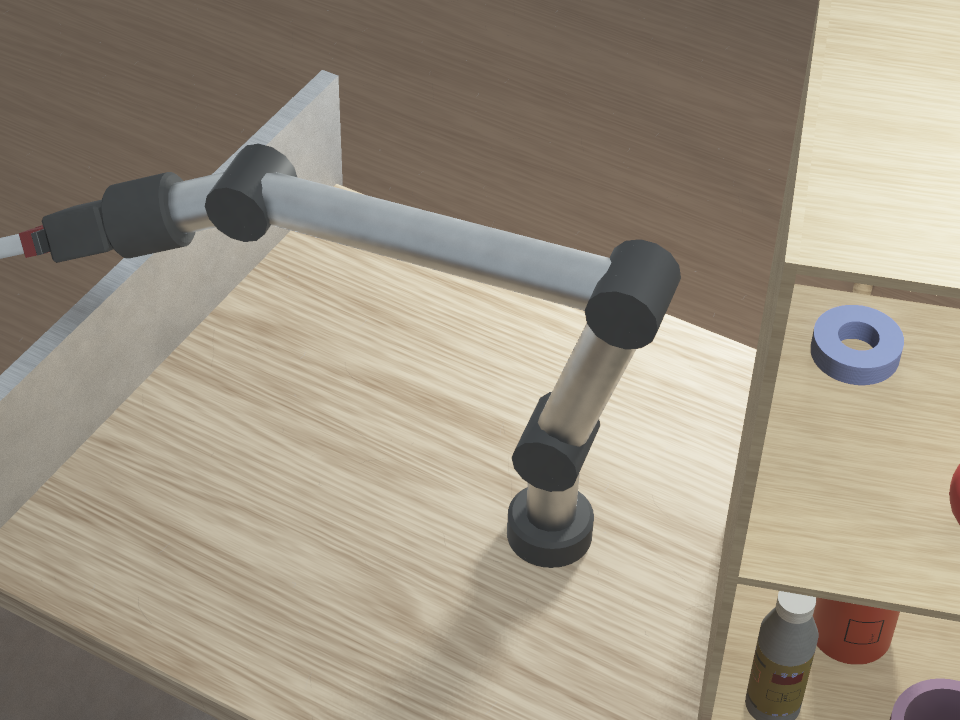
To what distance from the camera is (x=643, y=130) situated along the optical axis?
10.375 feet

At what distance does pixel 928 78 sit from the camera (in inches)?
48.66

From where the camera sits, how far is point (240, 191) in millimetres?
1613

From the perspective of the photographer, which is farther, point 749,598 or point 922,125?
point 749,598

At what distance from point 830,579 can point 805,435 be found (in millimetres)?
135

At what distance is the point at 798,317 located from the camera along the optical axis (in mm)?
1500

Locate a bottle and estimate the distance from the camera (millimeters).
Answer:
(782, 659), 1513 millimeters

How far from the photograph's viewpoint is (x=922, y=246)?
112.0 centimetres

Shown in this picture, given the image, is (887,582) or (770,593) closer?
(887,582)

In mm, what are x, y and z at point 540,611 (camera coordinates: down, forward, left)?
(221, 1667, -53)

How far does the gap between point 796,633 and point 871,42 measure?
48.9 centimetres

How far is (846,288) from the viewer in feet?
9.52

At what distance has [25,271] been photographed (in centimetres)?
288.9

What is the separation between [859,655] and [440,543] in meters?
0.38

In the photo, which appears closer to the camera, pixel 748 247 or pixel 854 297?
pixel 854 297

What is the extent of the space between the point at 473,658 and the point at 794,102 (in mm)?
1821

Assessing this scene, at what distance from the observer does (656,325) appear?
145.3 centimetres

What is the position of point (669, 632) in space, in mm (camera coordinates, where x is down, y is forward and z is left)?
(238, 1654, -165)
